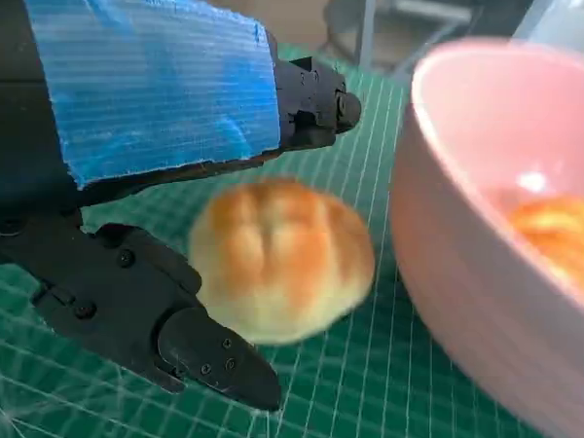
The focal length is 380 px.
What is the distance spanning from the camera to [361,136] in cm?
28.3

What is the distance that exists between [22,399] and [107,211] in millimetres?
87

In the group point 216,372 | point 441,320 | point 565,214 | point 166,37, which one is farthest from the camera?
point 565,214

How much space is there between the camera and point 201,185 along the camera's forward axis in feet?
0.694

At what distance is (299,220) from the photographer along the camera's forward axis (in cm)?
14.6

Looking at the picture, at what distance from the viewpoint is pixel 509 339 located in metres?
0.098

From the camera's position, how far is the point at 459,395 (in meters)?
0.160

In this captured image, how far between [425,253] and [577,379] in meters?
0.047

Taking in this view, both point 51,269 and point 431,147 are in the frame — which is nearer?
point 51,269

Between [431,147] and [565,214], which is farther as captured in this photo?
[565,214]

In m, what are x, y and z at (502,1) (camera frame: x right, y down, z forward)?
(0.640, -0.662, 1.158)

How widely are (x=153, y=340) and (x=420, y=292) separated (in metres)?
0.090

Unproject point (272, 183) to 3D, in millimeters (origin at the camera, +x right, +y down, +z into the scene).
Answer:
(-8, -15, 160)

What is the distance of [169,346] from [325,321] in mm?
73

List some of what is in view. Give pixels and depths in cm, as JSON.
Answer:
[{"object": "round bread roll", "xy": [280, 258], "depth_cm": 13.5}]

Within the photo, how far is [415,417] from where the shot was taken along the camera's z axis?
150mm

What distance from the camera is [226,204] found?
0.150 metres

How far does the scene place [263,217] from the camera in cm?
14.4
